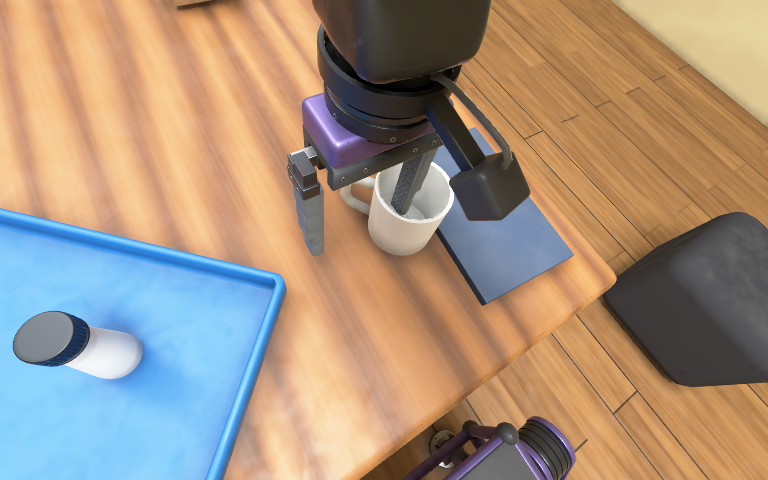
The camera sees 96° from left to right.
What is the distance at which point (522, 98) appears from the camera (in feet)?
5.62

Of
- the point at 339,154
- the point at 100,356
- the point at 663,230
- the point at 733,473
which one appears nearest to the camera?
the point at 339,154

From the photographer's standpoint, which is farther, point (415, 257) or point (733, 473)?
point (733, 473)

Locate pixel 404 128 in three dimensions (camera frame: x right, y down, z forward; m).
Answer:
(0.010, -0.055, 0.172)

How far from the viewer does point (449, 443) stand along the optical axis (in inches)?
24.79

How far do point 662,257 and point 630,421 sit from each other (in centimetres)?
52.8

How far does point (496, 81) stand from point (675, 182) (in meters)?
0.96

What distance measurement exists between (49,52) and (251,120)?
0.28 m

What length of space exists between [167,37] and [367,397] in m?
0.56

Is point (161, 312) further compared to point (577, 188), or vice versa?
point (577, 188)

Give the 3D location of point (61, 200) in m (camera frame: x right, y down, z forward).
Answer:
(-0.345, -0.042, 0.370)

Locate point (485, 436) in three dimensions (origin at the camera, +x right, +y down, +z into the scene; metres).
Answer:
(0.168, 0.326, 0.575)

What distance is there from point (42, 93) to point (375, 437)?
55.9 cm

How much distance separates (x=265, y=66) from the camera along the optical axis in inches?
19.83

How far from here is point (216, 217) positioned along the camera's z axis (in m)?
0.39

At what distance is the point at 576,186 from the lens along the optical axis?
1.51 m

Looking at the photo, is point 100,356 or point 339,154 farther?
point 100,356

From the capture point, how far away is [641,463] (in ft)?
3.44

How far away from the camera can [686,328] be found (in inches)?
40.14

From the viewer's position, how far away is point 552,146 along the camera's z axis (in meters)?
1.59

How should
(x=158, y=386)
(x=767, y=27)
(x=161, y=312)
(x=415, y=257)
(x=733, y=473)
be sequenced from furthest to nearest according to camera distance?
(x=767, y=27), (x=733, y=473), (x=415, y=257), (x=161, y=312), (x=158, y=386)

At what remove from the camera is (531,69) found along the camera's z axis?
182.6 cm

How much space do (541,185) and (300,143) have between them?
1.29m
